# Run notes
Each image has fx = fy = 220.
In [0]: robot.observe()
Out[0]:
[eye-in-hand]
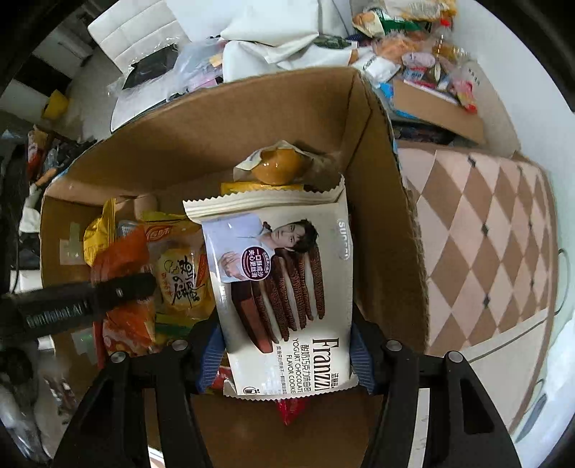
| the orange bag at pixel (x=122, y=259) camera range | 14.2 cm |
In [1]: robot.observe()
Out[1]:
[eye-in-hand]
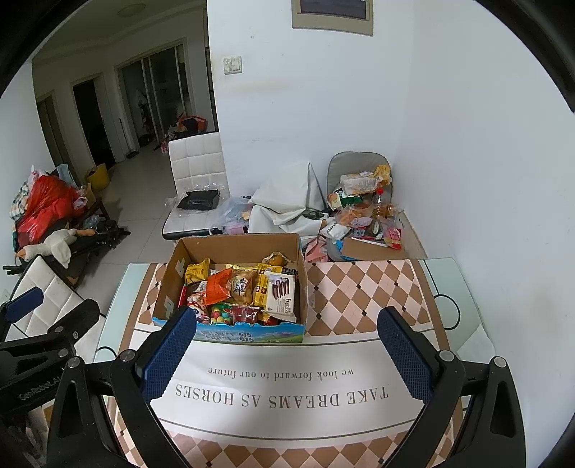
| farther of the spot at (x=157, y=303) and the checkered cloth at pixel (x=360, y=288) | the checkered cloth at pixel (x=360, y=288) |
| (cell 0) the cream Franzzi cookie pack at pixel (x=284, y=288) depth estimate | 9.1 cm |
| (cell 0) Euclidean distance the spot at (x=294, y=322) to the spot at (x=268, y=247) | 3.4 cm |
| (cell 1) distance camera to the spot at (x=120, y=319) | 50.9 cm |
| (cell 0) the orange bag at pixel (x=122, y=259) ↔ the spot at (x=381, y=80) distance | 70.6 cm |
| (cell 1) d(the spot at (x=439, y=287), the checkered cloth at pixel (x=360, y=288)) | 28.8 cm |
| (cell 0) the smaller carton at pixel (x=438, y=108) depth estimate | 45.3 cm |
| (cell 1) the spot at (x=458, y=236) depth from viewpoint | 67.1 cm |
